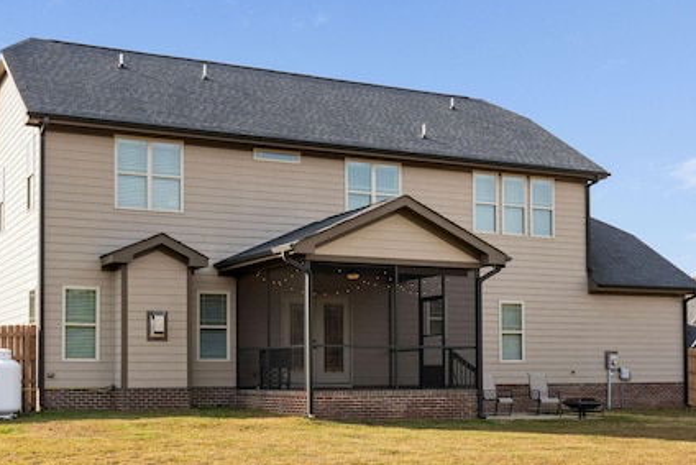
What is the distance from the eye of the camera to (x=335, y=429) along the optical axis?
15.9 metres

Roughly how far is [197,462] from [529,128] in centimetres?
1725

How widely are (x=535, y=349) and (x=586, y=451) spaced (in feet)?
33.5

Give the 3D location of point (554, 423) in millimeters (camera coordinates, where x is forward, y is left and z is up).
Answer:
(18933, -3834, -3545)

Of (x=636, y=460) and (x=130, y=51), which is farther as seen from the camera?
(x=130, y=51)

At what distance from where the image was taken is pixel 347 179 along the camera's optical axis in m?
22.4

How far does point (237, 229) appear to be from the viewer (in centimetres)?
2106

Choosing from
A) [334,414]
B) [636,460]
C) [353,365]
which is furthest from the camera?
[353,365]

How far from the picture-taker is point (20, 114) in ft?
69.4

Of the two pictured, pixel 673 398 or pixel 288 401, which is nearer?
pixel 288 401

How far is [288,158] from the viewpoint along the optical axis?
21.8 meters

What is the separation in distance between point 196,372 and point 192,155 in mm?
4390

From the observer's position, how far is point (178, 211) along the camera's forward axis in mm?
20470

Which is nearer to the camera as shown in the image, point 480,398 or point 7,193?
point 480,398

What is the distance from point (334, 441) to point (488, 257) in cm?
653

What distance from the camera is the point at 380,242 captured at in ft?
61.7

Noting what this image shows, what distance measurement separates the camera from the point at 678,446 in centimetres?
1524

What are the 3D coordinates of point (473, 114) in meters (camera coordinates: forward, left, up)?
(26.85, -3.29, 3.09)

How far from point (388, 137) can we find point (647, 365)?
8.88m

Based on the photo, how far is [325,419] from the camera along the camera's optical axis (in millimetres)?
17530

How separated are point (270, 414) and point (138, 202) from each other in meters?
5.08

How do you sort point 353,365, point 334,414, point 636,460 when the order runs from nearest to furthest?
point 636,460, point 334,414, point 353,365

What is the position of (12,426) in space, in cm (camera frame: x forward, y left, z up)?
(1565, 521, -300)
